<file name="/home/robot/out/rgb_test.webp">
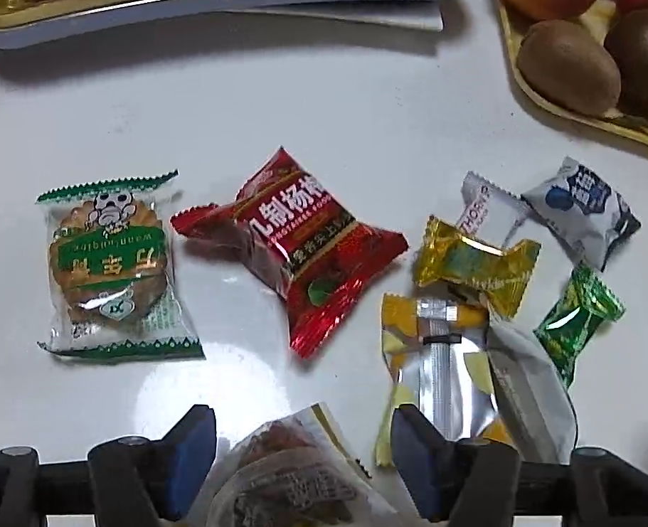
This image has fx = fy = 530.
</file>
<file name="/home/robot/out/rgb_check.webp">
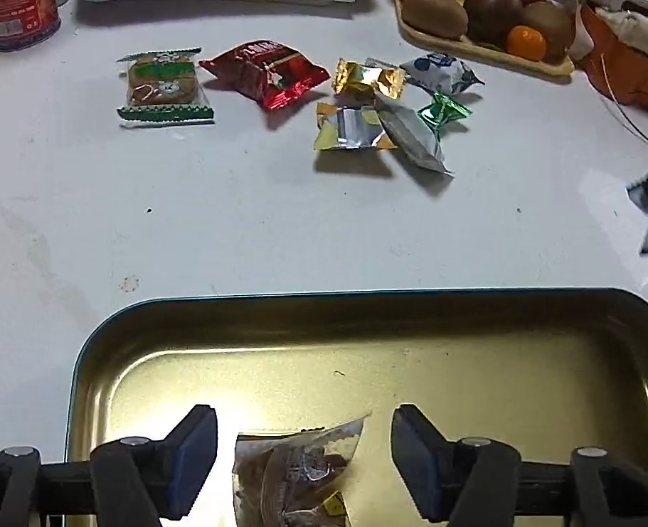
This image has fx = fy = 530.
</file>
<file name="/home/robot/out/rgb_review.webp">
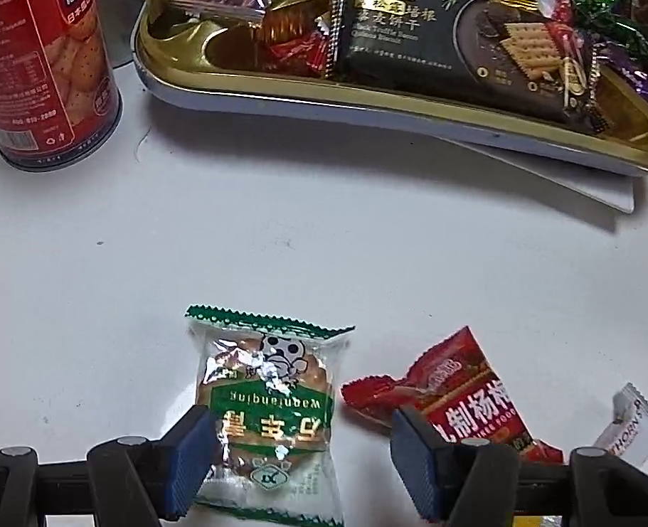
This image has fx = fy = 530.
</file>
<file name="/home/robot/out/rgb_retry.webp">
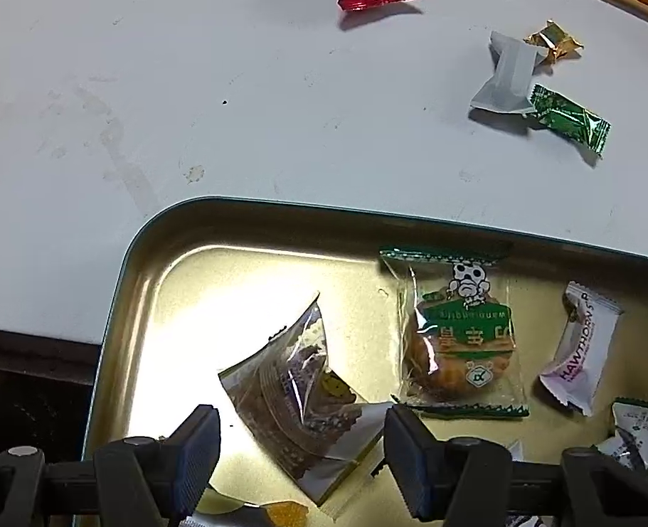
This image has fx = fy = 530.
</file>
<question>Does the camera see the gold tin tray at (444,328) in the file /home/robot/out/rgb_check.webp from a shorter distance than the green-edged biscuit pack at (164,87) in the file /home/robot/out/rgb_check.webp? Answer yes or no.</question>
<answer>Yes.</answer>
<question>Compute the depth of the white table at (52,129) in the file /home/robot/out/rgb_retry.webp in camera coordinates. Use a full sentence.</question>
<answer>The distance between the lens and the white table at (52,129) in the file /home/robot/out/rgb_retry.webp is 287 millimetres.</answer>
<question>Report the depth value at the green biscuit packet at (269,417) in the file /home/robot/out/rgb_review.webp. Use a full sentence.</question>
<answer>Along the camera's viewing axis, the green biscuit packet at (269,417) in the file /home/robot/out/rgb_review.webp is 181 millimetres out.</answer>
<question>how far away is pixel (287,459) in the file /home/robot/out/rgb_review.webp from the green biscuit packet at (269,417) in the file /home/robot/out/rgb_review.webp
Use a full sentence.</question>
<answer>The vector from the green biscuit packet at (269,417) in the file /home/robot/out/rgb_review.webp to pixel (287,459) in the file /home/robot/out/rgb_review.webp has a length of 16 millimetres.</answer>
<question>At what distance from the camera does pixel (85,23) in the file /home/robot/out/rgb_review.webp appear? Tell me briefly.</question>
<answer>The depth of pixel (85,23) in the file /home/robot/out/rgb_review.webp is 197 millimetres.</answer>
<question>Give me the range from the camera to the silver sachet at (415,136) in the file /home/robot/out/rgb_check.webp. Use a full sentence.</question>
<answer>The distance from the camera to the silver sachet at (415,136) in the file /home/robot/out/rgb_check.webp comes out to 340 millimetres.</answer>
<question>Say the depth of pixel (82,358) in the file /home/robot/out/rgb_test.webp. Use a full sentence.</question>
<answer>The camera sees pixel (82,358) in the file /home/robot/out/rgb_test.webp at a depth of 195 millimetres.</answer>
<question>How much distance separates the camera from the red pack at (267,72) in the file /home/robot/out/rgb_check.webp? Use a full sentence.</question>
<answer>The camera is separated from the red pack at (267,72) in the file /home/robot/out/rgb_check.webp by 346 millimetres.</answer>
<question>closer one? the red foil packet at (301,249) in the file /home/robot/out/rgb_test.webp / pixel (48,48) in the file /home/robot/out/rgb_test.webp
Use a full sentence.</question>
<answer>Checking the red foil packet at (301,249) in the file /home/robot/out/rgb_test.webp against pixel (48,48) in the file /home/robot/out/rgb_test.webp, the one with less depth is the red foil packet at (301,249) in the file /home/robot/out/rgb_test.webp.</answer>
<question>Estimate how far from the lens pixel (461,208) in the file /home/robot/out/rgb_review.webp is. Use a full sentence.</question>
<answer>Relative to the camera, pixel (461,208) in the file /home/robot/out/rgb_review.webp sits at a depth of 262 millimetres.</answer>
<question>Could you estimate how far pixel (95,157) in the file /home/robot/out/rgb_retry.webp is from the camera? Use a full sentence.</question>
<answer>Along the camera's viewing axis, pixel (95,157) in the file /home/robot/out/rgb_retry.webp is 280 millimetres out.</answer>
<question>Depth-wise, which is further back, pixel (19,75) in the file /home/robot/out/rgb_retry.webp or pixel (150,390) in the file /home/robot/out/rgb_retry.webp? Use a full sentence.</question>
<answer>Of pixel (19,75) in the file /home/robot/out/rgb_retry.webp and pixel (150,390) in the file /home/robot/out/rgb_retry.webp, the more remote from the camera is pixel (19,75) in the file /home/robot/out/rgb_retry.webp.</answer>
